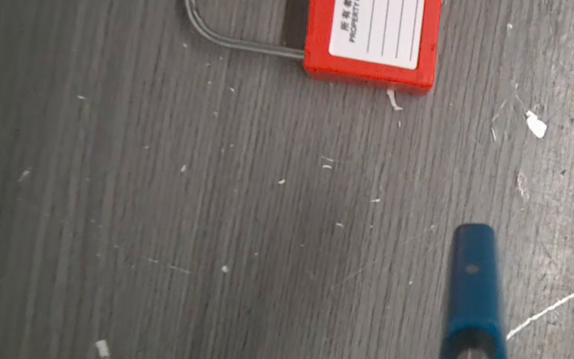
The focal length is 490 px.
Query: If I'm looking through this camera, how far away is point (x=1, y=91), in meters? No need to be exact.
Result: Maybe 0.21 meters.
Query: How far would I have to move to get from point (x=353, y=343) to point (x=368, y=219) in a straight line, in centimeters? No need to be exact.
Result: It's about 5 centimeters.
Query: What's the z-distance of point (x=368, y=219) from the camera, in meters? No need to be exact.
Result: I'd estimate 0.19 meters.
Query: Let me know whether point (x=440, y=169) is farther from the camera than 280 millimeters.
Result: no
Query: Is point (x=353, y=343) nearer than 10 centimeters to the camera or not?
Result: no
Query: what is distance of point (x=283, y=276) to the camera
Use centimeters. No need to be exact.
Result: 20 centimeters, roughly.
